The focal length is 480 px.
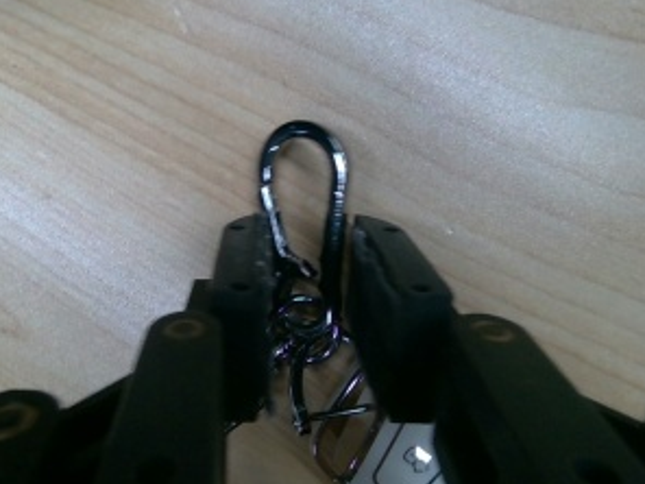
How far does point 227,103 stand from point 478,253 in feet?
0.219

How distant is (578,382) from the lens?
12.0 centimetres

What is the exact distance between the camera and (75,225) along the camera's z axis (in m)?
0.104

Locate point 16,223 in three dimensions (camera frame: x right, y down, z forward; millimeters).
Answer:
(-71, -4, 103)

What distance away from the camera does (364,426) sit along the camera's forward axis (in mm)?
114

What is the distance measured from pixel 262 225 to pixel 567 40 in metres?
0.079

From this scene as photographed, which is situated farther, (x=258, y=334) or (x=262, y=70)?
(x=262, y=70)

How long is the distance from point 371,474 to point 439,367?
0.053 metres

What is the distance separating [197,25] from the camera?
102 millimetres

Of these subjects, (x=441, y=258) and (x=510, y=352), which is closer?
(x=510, y=352)

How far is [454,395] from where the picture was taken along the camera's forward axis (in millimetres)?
69

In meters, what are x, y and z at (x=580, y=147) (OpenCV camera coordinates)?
(0.058, -0.021, 0.113)

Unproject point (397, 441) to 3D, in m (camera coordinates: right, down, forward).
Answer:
(0.016, 0.044, 0.108)

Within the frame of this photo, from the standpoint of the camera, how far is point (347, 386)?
10.7cm

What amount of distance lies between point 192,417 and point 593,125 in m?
0.107

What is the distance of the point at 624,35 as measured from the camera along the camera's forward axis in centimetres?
11.2

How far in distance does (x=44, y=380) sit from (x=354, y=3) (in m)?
0.113

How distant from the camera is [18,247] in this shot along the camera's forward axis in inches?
4.06

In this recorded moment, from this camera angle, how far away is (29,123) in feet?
0.330

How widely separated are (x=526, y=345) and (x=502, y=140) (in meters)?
0.057

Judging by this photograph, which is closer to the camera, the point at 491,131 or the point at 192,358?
the point at 192,358
